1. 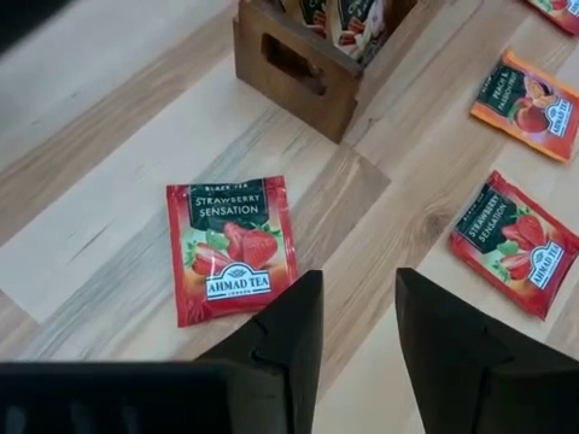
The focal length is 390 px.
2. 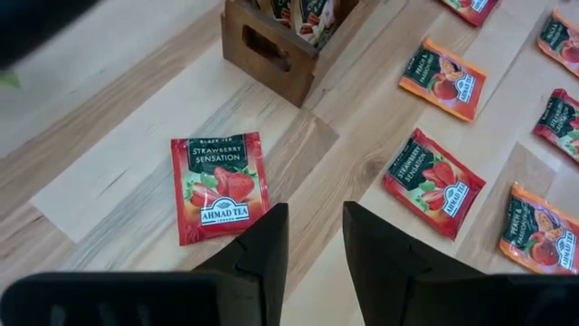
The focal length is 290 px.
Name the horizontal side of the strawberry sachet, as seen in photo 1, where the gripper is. left
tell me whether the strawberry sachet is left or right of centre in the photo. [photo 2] right
